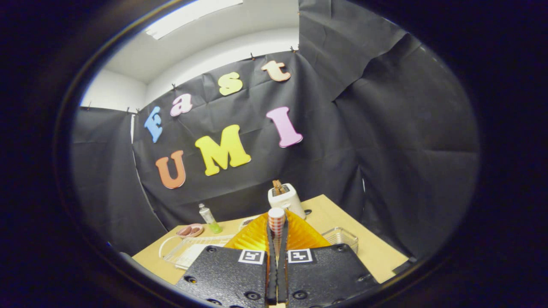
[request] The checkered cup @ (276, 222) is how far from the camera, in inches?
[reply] It's 3.8 inches away.
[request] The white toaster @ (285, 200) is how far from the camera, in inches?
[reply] It's 21.0 inches away.
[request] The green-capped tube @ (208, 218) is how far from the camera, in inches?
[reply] It's 23.2 inches away.
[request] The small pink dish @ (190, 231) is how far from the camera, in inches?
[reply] It's 24.2 inches away.
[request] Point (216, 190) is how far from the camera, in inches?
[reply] It's 33.8 inches away.
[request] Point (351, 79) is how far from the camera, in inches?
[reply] It's 22.4 inches away.
